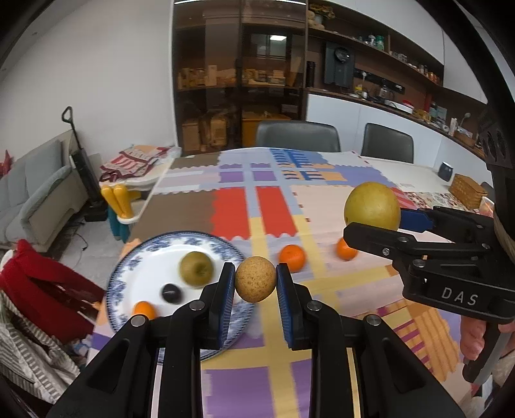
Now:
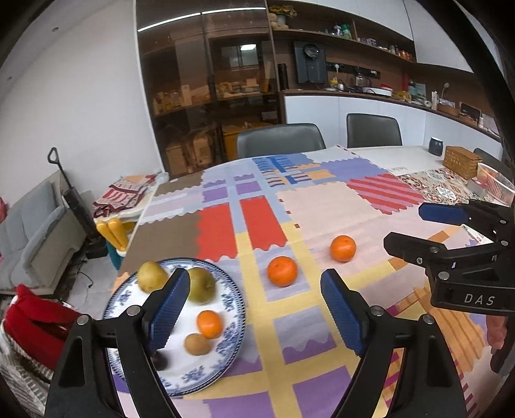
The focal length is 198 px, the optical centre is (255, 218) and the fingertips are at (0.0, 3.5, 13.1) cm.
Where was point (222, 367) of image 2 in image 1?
[229, 340]
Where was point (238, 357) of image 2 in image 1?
[243, 331]
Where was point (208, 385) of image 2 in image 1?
[213, 356]
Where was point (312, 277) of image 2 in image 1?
[316, 268]
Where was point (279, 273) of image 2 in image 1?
[290, 259]
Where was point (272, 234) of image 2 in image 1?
[284, 223]
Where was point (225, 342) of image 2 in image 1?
[233, 316]
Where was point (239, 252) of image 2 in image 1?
[252, 235]
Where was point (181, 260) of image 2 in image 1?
[195, 234]
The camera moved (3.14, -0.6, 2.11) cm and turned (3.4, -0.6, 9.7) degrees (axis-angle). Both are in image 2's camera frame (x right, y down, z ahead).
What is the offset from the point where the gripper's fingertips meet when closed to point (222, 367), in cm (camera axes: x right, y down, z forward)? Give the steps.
In image 1: (229, 340)
Lens distortion: too large to triangulate
Estimated depth ≈ 16.1 cm
Right of the camera ≈ -3.4 cm
Down from the camera ≈ 15.5 cm
Offset = (right, down, depth) - fingertips = (-3.4, 15.5, 16.1) - (0.0, 3.5, 13.1) = (-3.4, 12.0, 3.0) cm
Between the fingers? no
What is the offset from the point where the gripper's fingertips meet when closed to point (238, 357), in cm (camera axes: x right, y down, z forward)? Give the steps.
In image 1: (243, 331)
Lens distortion: too large to triangulate
Estimated depth ≈ 18.3 cm
Right of the camera ≈ -2.0 cm
Down from the camera ≈ 15.6 cm
Offset = (right, down, depth) - fingertips = (-2.0, 15.6, 18.3) - (0.0, 3.5, 13.1) = (-2.0, 12.1, 5.2) cm
Between the fingers? no
